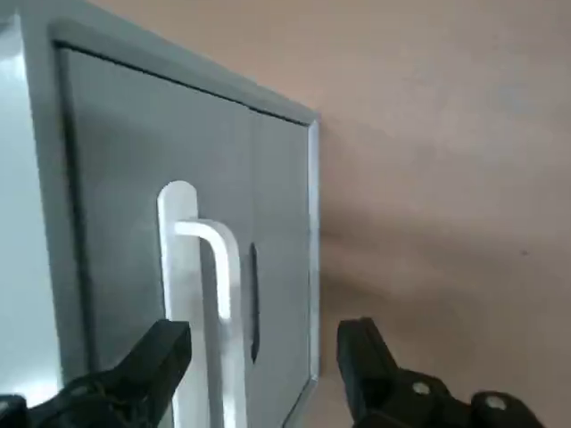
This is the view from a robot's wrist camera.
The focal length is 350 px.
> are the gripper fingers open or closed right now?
The gripper fingers are open, with a wide gap between them.
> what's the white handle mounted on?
the grey cabinet's door
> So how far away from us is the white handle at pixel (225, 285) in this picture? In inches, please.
7.0
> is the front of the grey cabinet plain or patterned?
plain grey, no pattern
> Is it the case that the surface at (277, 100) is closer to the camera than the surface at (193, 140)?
no
